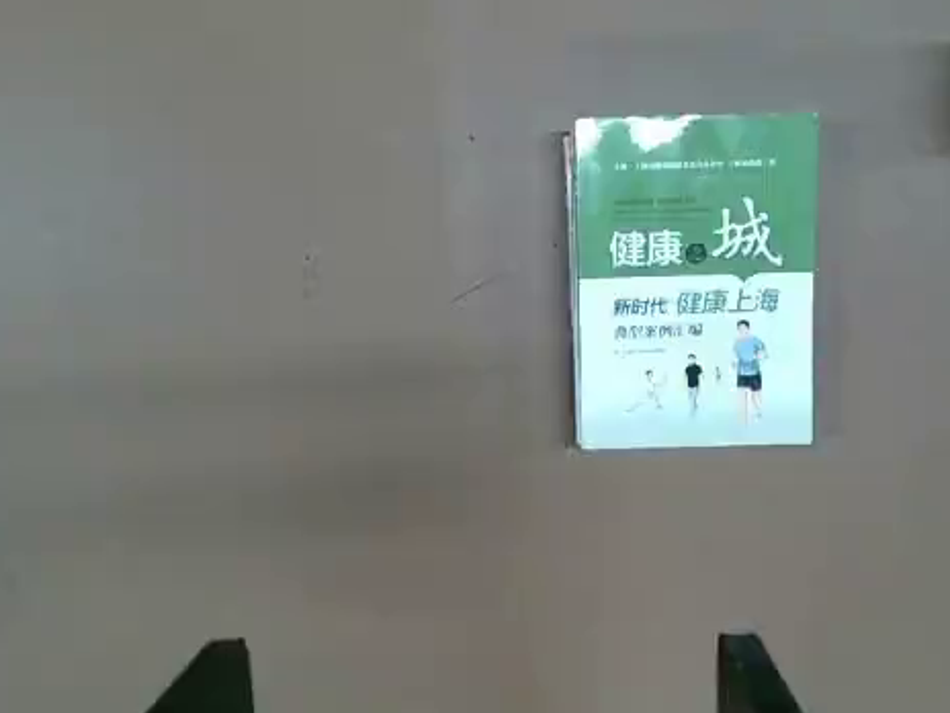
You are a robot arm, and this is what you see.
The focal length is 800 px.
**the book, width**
177 millimetres

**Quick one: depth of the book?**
567 millimetres

